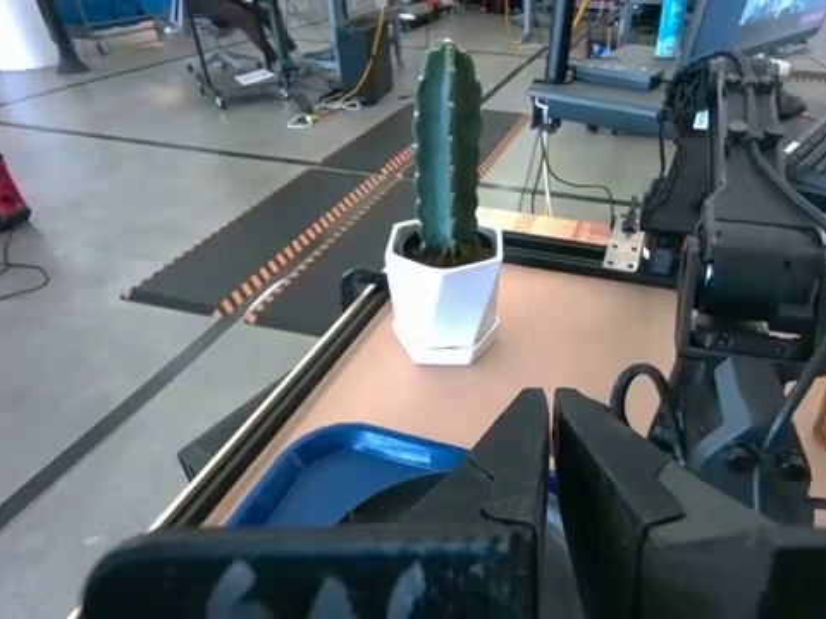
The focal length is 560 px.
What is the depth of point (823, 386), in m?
0.731
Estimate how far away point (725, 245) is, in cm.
30.4
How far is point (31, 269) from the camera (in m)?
2.496
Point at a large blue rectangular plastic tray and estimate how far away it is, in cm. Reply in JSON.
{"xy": [350, 458], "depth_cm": 57.1}
